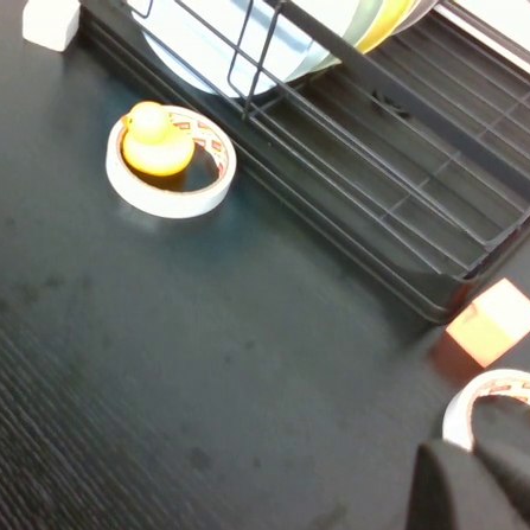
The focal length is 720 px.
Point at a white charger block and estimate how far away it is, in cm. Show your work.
Position in the image: (49, 20)
Edge pixels: (23, 26), (77, 26)
Apparent size = 77 − 23 = 54 px
Actual size ≈ 4.2 cm
Distance = focal length × actual size ÷ apparent size = 720 × 4.2 ÷ 54 = 56.0 cm
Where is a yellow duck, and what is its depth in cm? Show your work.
Position in the image: (157, 148)
Edge pixels: (125, 115), (181, 171)
Apparent size = √((181 − 125)² + (171 − 115)²) = 79 px
Actual size ≈ 5.5 cm
Distance = focal length × actual size ÷ apparent size = 720 × 5.5 ÷ 79 = 50.1 cm
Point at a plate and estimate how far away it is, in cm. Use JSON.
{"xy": [171, 23], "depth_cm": 57.4}
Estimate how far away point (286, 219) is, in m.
0.525
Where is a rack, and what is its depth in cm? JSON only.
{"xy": [415, 151], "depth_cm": 57.6}
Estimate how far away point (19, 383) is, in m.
0.416
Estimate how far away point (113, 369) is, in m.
0.433
